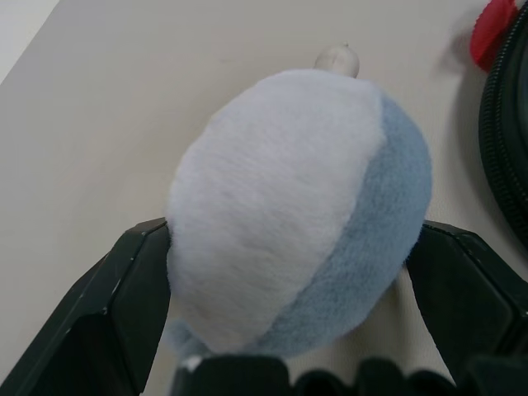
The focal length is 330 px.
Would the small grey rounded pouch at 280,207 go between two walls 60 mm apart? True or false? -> False
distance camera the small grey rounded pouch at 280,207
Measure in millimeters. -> 72 mm
